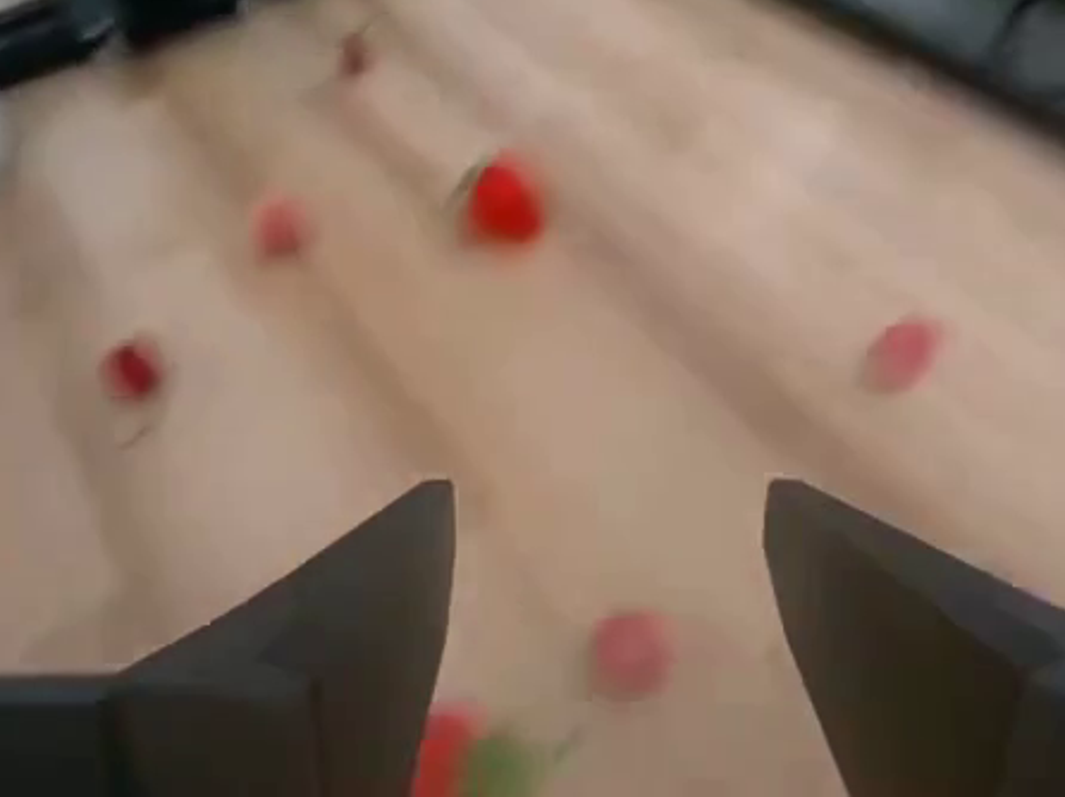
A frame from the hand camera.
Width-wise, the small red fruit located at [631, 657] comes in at 1.2 inches.
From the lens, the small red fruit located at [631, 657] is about 11.0 inches away.
